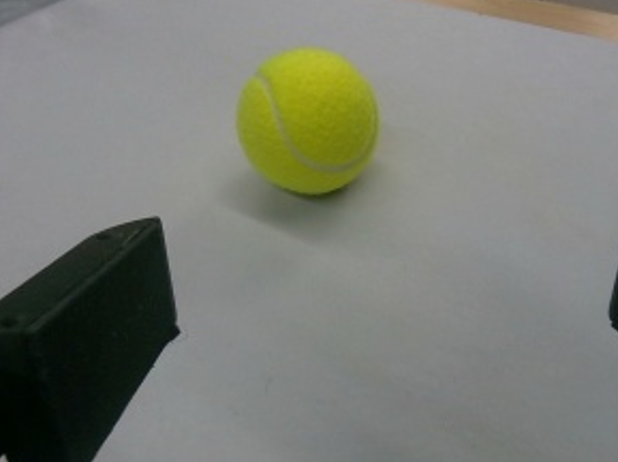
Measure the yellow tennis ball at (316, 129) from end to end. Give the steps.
True span ≈ 6.3 cm
Opposite edges: (257, 70), (359, 172)
Apparent span = sqrt((359 - 257)^2 + (172 - 70)^2) = 144 px
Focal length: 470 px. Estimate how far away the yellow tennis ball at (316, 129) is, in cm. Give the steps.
Distance from the camera = focal length * true span / apparent span = 470 * 6.3 / 144 = 20.6 cm
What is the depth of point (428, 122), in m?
0.276
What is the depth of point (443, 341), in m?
0.182
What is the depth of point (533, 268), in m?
0.204
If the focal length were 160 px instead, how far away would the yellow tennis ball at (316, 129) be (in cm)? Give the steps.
Distance from the camera = focal length * true span / apparent span = 160 * 6.3 / 144 = 7.0 cm
